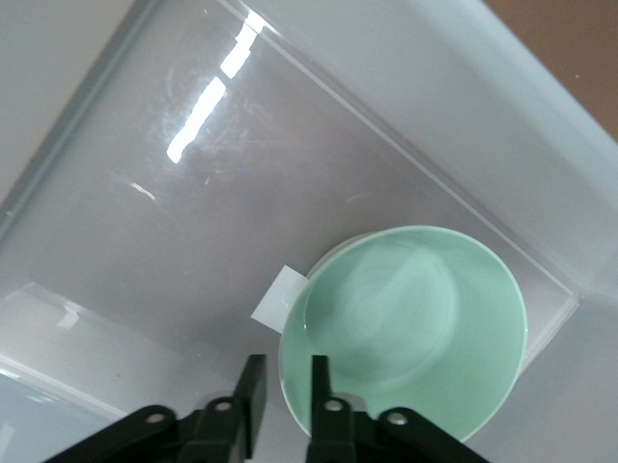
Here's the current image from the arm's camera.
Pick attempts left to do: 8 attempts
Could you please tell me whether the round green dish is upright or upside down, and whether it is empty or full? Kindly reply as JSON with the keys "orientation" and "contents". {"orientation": "upright", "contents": "empty"}
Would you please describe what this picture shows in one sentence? A light green bowl sits in a pale plastic bin with a small white piece sticking out beside it, while the black fingers of a gripper reach in from the bottom edge.
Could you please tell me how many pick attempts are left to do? There are 8 attempts left to do.
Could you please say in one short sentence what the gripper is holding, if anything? The gripper does not appear to be holding anything, as its fingers are apart with nothing gripped between them.
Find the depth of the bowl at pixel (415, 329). 220 mm
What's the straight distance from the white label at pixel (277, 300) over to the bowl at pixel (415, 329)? 84 mm
